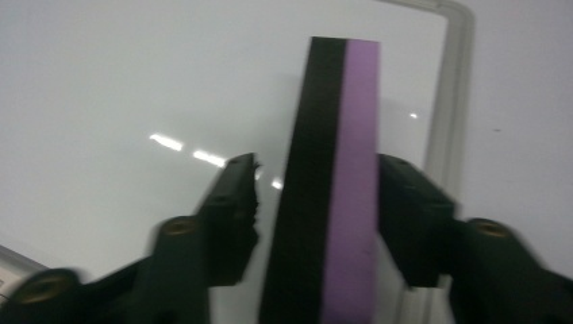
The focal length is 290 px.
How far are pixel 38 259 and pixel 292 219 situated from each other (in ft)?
0.386

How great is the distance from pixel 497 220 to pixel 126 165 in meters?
0.186

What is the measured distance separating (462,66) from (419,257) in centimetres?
15.7

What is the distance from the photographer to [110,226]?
0.133m

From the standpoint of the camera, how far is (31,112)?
0.162 metres

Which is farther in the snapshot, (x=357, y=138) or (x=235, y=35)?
(x=235, y=35)

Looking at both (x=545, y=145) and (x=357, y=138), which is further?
(x=545, y=145)

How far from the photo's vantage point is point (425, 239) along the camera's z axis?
7.0 centimetres

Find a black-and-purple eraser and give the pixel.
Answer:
[331, 203]

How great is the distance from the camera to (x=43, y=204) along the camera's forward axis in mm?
137

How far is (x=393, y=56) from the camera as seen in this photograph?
18.5 cm

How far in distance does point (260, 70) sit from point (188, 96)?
0.147ft

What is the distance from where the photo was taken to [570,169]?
0.511 feet

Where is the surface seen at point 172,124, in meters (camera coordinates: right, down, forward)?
(-0.061, -0.020, 0.159)

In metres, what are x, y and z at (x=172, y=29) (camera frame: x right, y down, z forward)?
(-0.076, -0.089, 0.195)

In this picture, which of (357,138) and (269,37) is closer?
(357,138)

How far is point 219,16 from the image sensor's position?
0.662ft

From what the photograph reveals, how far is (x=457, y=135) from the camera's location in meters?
0.160
